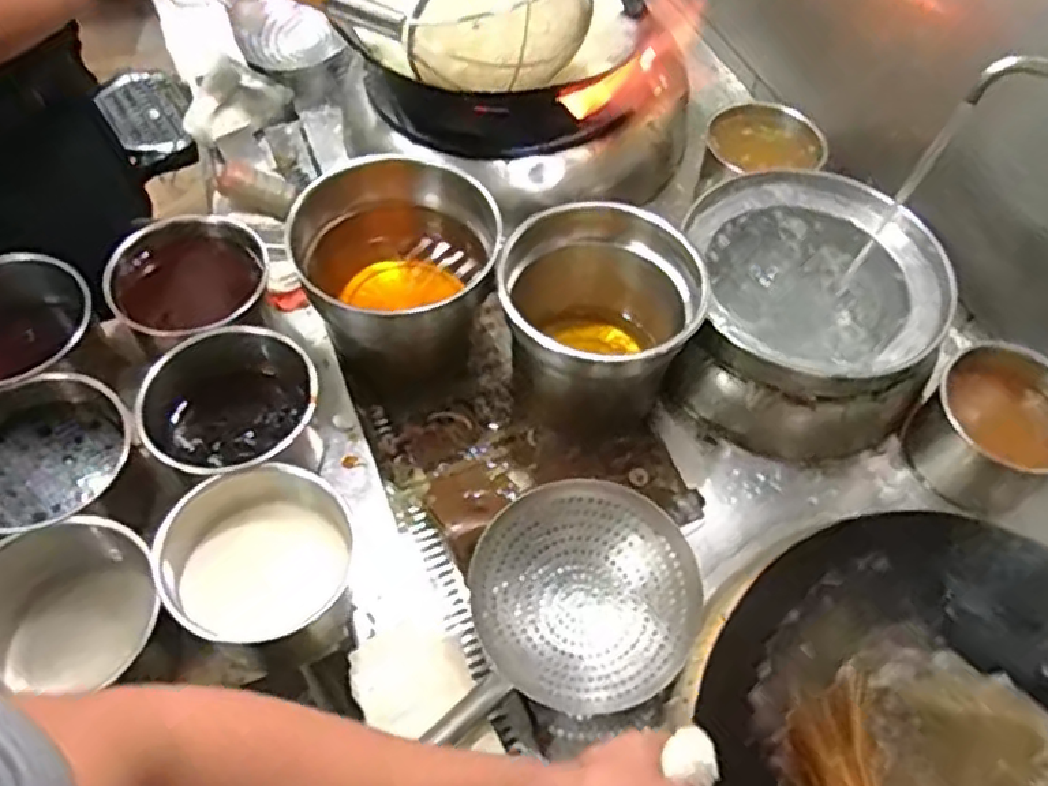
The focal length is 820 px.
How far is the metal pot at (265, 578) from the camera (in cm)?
78.6
